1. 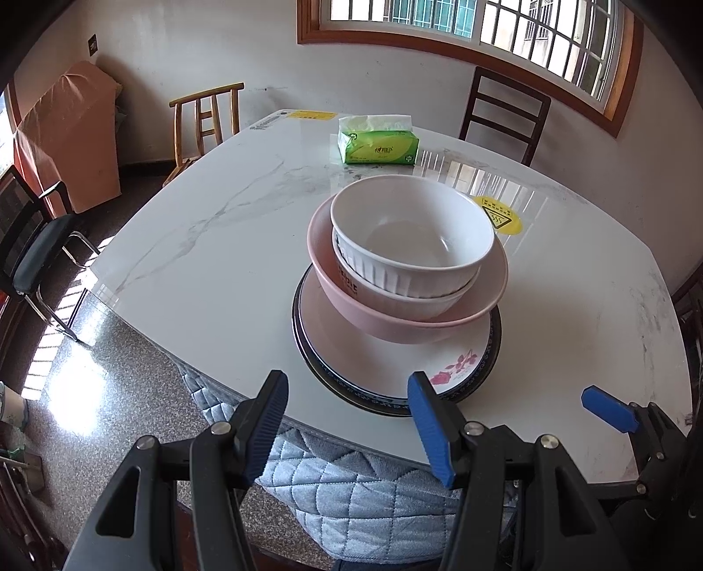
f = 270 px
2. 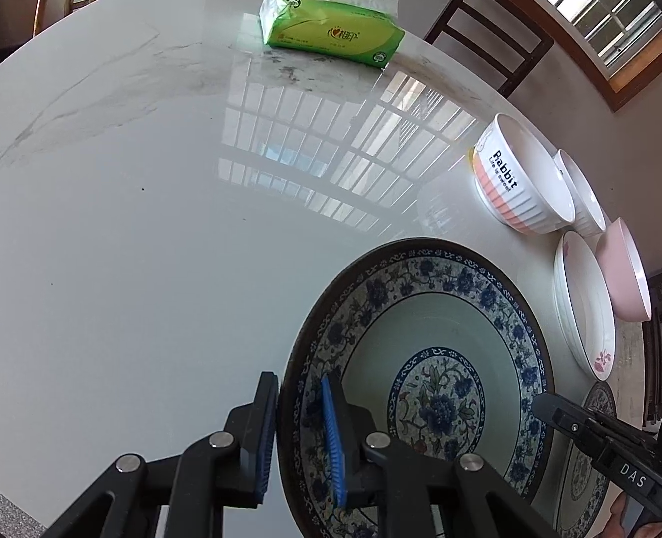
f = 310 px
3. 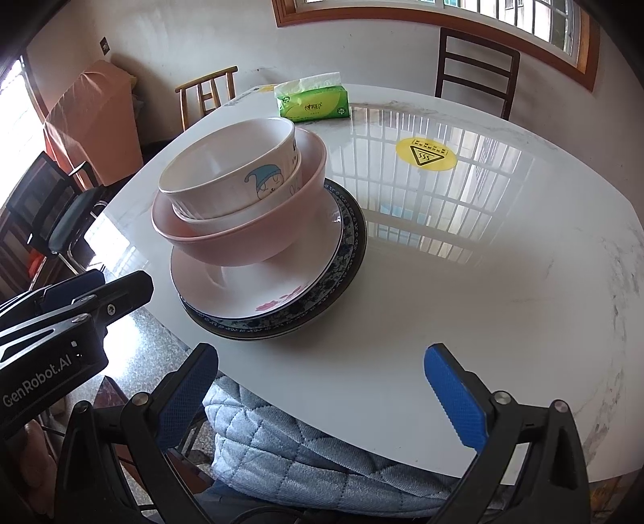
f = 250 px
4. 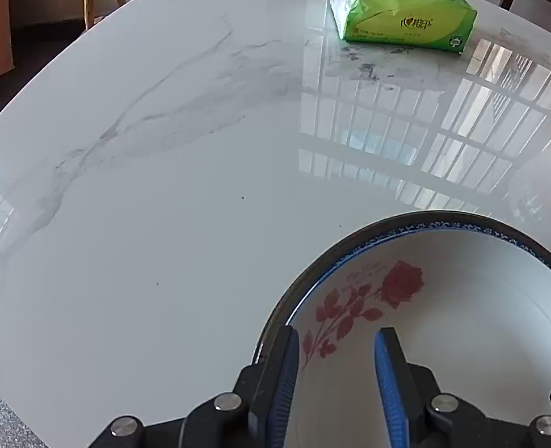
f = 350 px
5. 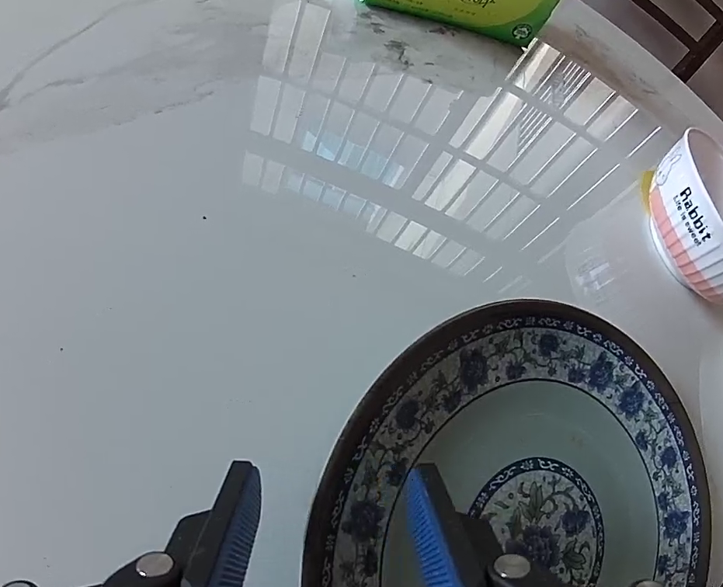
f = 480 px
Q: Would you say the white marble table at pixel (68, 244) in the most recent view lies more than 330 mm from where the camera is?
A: no
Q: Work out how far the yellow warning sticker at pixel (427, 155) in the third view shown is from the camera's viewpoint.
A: Seen from the camera, the yellow warning sticker at pixel (427, 155) in the third view shown lies at a depth of 322 mm.
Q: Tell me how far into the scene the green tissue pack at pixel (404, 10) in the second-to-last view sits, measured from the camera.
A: From the look of it, the green tissue pack at pixel (404, 10) in the second-to-last view is 264 mm from the camera.
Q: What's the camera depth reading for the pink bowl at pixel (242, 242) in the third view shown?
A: The distance between the lens and the pink bowl at pixel (242, 242) in the third view shown is 149 mm.
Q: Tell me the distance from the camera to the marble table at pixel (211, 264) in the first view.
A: The marble table at pixel (211, 264) in the first view is at a depth of 301 mm.
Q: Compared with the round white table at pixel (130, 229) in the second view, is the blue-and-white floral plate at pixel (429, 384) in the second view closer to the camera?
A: no
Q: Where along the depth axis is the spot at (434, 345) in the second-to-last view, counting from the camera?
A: From the look of it, the spot at (434, 345) in the second-to-last view is 150 mm from the camera.
